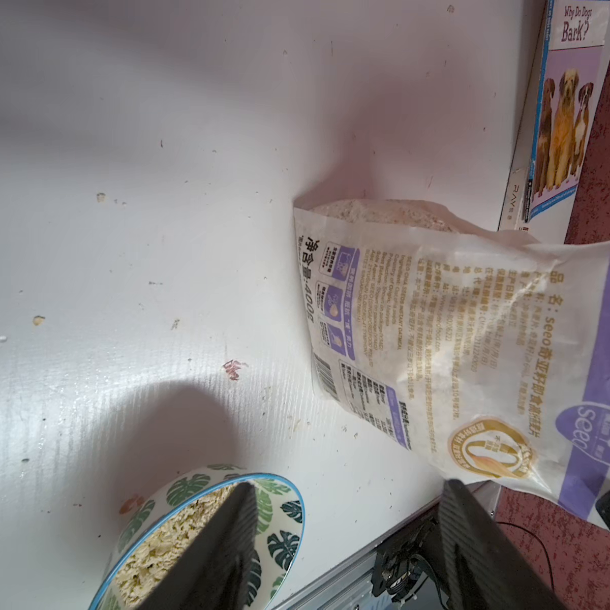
Query: From the tips of the fingers, how far forward along the approach axis is the bowl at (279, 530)?
Result: 83 mm.
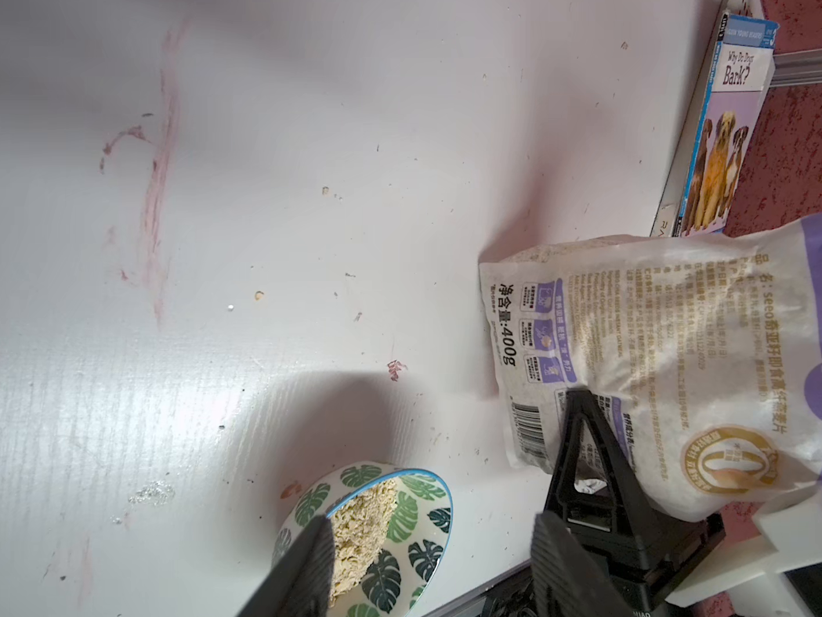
Query: From the tips of the fingers, how far forward along the approach axis is the bag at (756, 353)?
Result: 90 mm.
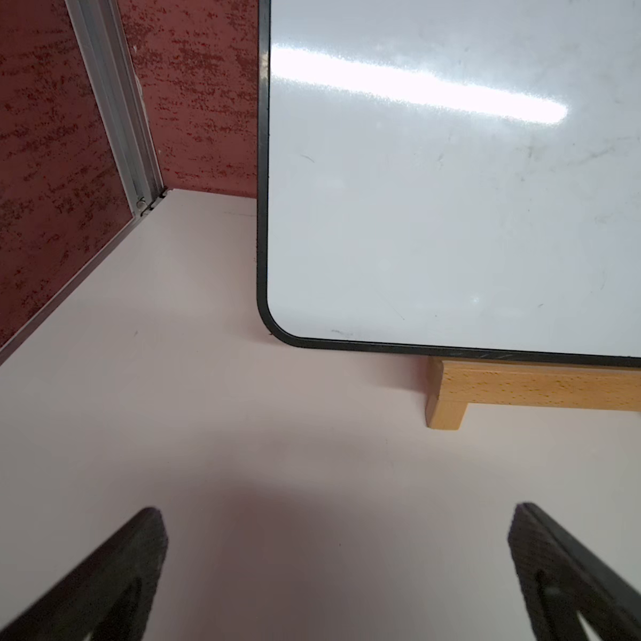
Query: From the tips of the fingers, how far forward along the approach axis is the whiteboard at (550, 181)?
Result: 124 mm.
